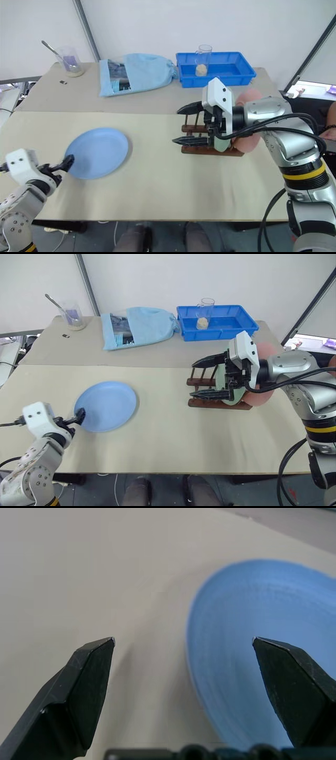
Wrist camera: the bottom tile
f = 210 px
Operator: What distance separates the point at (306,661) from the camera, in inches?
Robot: 2.8 inches.
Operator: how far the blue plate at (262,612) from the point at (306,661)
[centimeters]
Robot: 12.4 centimeters.
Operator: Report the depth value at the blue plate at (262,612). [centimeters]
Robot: 18.6 centimeters.
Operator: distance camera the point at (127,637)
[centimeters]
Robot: 14.6 centimeters.
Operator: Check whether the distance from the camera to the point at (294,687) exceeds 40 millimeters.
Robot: Yep.
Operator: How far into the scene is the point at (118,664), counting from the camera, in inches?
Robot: 5.3 inches.
